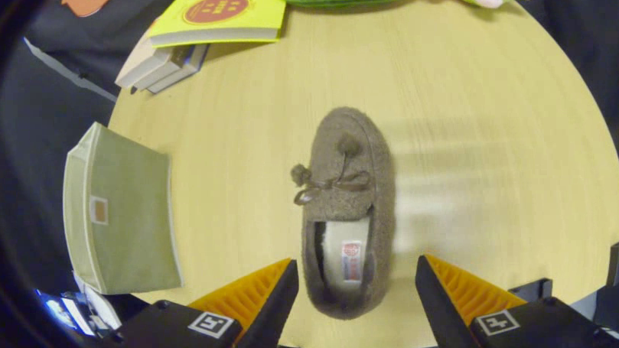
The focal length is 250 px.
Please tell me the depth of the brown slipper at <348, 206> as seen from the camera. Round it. ~20 cm
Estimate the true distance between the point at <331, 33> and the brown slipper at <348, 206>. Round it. ~33 cm
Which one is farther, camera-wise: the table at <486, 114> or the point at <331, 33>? the point at <331, 33>
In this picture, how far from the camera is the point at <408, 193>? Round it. ~25 cm
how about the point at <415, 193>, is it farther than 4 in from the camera yes
